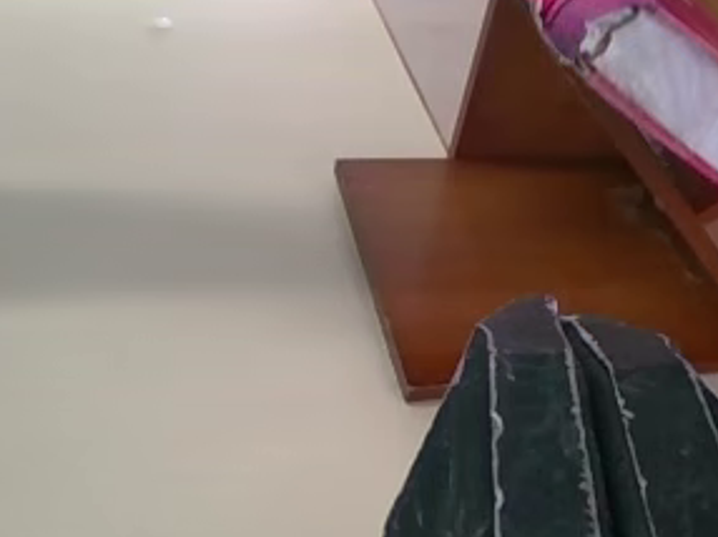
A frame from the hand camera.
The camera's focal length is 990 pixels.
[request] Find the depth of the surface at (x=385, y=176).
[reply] Approx. 50.7 cm
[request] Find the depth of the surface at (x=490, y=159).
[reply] Approx. 53.3 cm
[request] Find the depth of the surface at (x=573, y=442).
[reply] Approx. 6.7 cm
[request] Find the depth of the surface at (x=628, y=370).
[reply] Approx. 7.4 cm
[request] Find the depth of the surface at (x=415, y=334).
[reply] Approx. 42.2 cm
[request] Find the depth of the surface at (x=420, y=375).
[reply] Approx. 40.5 cm
